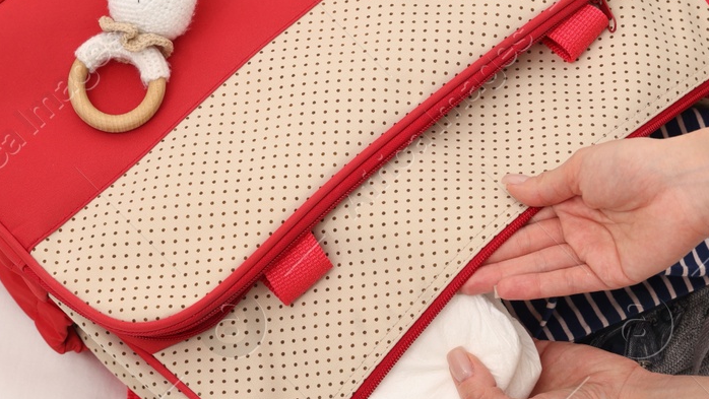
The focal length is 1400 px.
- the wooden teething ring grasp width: 4.7 cm
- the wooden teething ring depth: 74.1 cm
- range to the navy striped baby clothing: 80.6 cm
